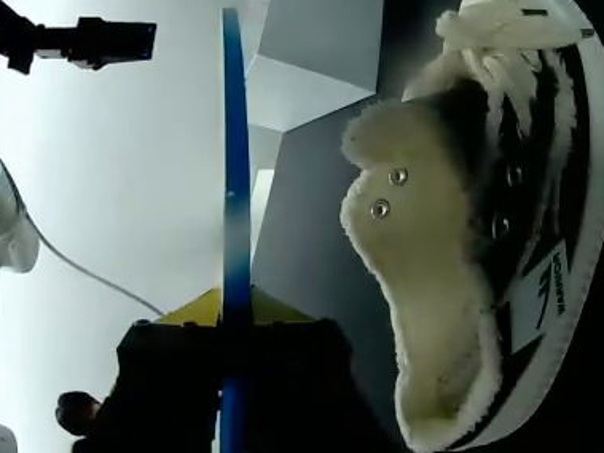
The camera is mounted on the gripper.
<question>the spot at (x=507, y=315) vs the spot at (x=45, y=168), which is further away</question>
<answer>spot at (x=45, y=168)</answer>
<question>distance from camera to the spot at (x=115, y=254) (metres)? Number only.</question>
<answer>1.46</answer>
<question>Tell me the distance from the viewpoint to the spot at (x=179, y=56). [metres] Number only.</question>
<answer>1.36</answer>
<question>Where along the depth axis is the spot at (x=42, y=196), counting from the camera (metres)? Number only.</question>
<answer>1.28</answer>
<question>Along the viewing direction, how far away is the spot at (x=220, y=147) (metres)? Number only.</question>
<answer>1.52</answer>
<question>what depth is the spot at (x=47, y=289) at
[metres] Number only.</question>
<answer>1.36</answer>
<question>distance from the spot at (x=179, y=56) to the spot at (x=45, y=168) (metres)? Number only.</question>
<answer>0.87</answer>
